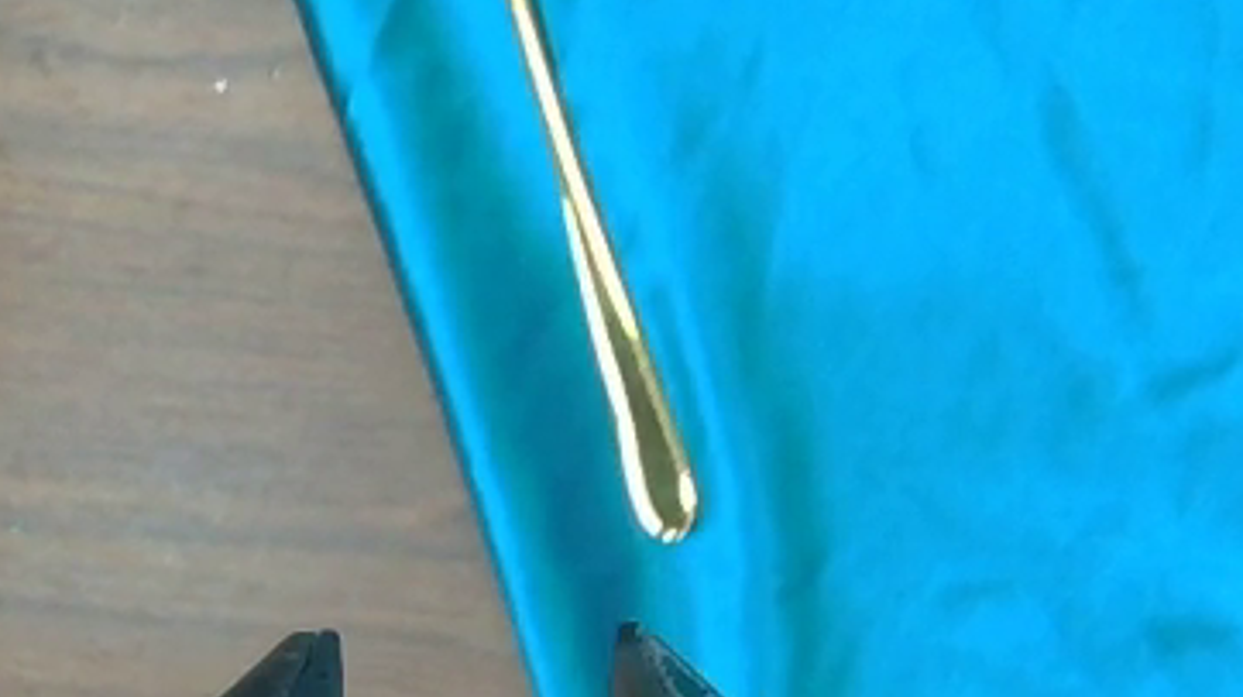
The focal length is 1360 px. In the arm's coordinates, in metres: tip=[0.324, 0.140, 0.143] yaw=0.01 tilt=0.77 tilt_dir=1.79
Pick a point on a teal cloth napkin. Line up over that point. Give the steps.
Teal cloth napkin: at (1055, 29)
Where the gripper would land: (601, 512)
Gap right in the image ≈ 0.082 m
Gap up in the image ≈ 0.090 m
Image right, in the arm's axes = (cos(yaw), sin(yaw)) = (cos(0.01), sin(0.01)) = (1.000, 0.010)
Image up, in the arm's axes = (-sin(yaw), cos(yaw)) = (-0.010, 1.000)
Move = gap right × image right + gap up × image up = 0.082 × (1.000, 0.010) + 0.090 × (-0.010, 1.000) = (0.081, 0.091) m
Goal = tip + move = (0.324, 0.140) + (0.081, 0.091) = (0.405, 0.231) m
Length of the move = √(0.081² + 0.091²) = 0.122 m
Lined up before moving (within 0.02 m)? 0.122 ≥ 0.02, so no
